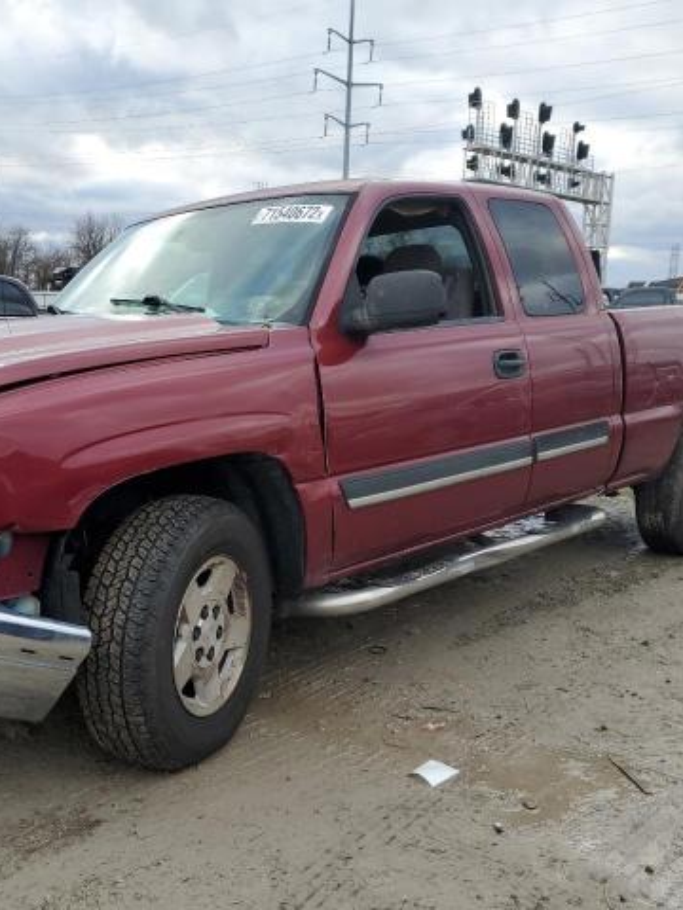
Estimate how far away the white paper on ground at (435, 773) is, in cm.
315.1
